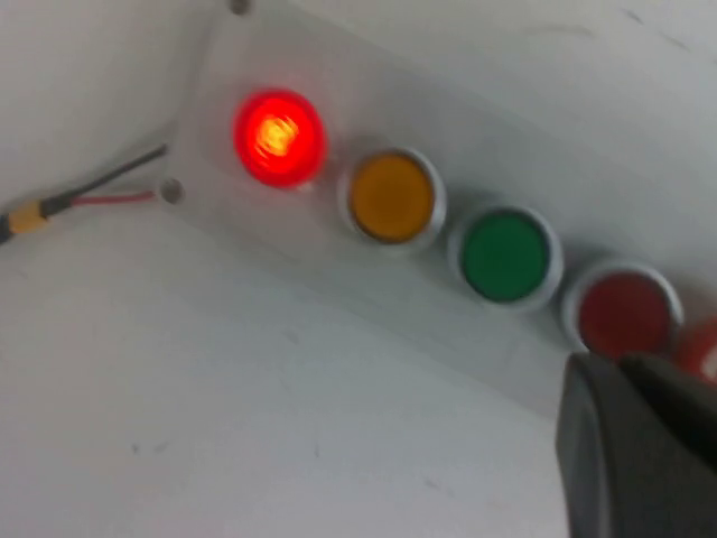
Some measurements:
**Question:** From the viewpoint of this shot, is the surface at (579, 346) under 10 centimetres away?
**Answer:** no

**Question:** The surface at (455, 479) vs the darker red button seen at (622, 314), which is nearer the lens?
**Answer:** the darker red button seen at (622, 314)

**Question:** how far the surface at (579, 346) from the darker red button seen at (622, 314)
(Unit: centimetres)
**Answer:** 1.4 centimetres

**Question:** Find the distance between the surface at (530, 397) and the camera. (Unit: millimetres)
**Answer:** 201 millimetres

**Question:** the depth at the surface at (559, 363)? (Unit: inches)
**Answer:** 7.8 inches

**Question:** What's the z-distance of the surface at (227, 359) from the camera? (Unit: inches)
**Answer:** 11.3 inches

